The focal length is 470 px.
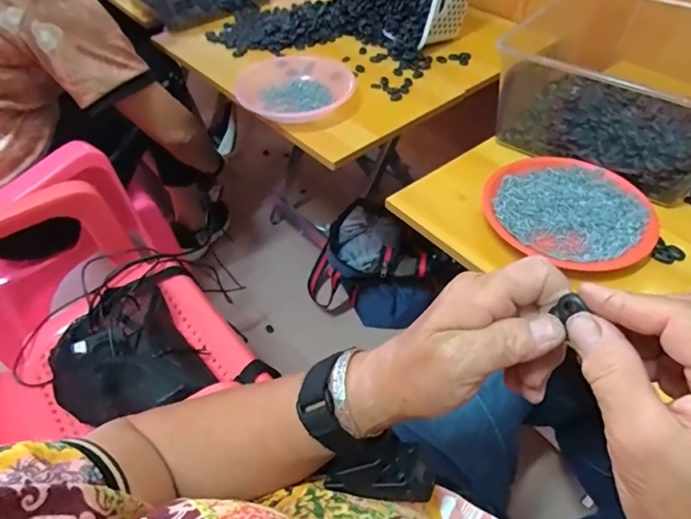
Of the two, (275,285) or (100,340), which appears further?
(275,285)

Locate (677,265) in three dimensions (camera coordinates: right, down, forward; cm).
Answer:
(37.6, 0.7, 53.2)

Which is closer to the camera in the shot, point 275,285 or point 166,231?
point 166,231

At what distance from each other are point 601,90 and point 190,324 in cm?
73.9

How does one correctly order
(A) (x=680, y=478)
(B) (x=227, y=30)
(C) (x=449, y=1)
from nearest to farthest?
1. (A) (x=680, y=478)
2. (C) (x=449, y=1)
3. (B) (x=227, y=30)

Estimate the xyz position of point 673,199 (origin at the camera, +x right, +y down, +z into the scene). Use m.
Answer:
(0.408, -0.075, 0.584)

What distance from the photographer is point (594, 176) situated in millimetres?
604

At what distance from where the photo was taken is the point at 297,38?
3.111 feet

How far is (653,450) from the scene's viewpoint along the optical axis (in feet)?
0.586

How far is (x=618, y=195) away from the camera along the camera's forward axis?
0.579m

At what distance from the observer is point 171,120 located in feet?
2.814

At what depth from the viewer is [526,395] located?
27.1 centimetres

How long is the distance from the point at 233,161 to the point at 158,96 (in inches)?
41.19

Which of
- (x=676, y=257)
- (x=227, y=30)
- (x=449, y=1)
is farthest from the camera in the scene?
(x=227, y=30)

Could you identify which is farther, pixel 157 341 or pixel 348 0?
pixel 348 0

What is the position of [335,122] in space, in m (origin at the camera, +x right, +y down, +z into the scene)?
(-0.017, -0.224, 0.773)

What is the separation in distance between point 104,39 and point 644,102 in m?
0.791

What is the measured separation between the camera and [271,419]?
30.9cm

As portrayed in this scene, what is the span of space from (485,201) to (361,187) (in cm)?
78.1

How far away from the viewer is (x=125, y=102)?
0.753 metres

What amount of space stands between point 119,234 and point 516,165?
0.664 meters

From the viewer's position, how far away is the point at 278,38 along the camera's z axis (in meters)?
0.951

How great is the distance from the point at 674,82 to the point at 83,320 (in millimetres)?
1059
